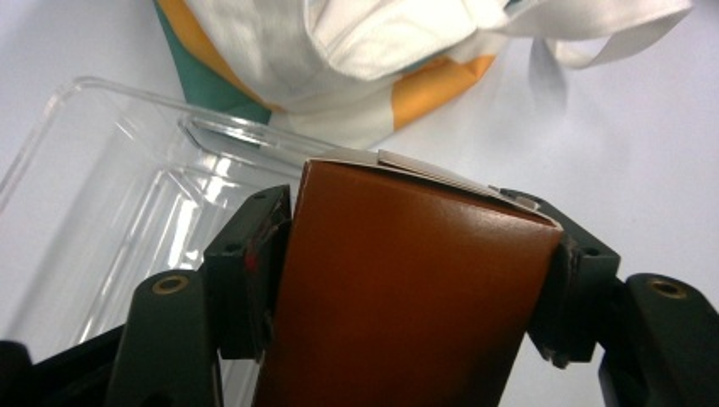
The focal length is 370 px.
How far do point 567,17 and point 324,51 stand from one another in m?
0.115

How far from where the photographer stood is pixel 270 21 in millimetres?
124

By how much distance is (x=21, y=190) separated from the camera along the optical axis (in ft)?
0.633

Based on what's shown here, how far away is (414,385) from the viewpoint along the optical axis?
0.264 feet

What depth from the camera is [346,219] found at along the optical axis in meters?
0.076

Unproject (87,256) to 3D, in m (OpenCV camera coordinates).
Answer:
(-0.138, 0.027, 0.186)

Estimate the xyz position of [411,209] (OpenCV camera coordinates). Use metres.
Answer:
(0.011, 0.001, 0.075)

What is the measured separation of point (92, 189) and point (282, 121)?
0.359ft

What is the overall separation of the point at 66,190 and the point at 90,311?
0.218ft

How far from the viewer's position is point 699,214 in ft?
0.728

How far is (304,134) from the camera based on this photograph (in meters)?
0.197

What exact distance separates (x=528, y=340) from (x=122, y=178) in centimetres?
23.4

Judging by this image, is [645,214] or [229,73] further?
[645,214]

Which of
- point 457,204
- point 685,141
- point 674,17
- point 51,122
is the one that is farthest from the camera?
point 685,141

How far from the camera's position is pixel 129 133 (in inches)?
8.15

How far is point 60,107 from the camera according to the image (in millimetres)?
208

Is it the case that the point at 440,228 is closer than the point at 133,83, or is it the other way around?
the point at 440,228

